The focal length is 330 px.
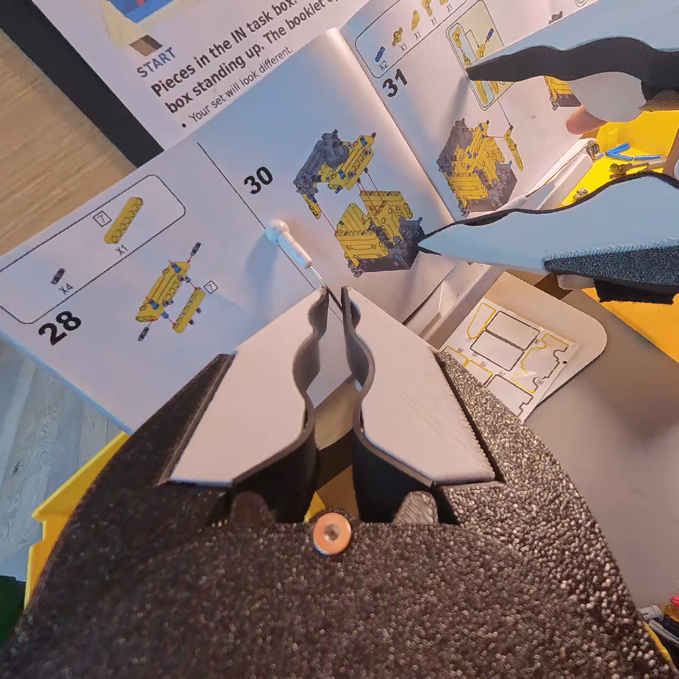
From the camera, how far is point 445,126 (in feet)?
0.531

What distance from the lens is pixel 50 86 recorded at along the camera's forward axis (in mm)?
116

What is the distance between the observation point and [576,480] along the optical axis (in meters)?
0.248

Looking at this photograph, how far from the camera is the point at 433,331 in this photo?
0.174m

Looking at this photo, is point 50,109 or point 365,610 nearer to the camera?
point 365,610

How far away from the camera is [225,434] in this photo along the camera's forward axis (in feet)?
0.242

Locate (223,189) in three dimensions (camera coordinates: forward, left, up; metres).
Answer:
(0.134, 0.048, 0.063)

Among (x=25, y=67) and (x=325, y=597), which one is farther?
(x=25, y=67)

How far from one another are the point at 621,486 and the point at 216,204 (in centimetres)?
31.4

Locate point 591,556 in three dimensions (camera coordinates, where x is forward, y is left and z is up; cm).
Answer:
(5.4, -4.1, -3.5)

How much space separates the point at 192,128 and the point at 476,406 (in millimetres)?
149

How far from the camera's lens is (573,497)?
0.205 ft

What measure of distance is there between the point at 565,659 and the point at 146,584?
0.056m

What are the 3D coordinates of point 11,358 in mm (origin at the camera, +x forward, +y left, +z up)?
(2633, 2611, -142)

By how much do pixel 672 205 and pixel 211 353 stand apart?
173 mm

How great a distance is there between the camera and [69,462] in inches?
62.99

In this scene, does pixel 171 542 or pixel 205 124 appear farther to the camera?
pixel 205 124

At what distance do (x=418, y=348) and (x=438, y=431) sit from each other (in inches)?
1.19

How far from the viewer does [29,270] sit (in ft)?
0.379

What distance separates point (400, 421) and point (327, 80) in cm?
14.6

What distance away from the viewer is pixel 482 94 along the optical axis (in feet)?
0.539
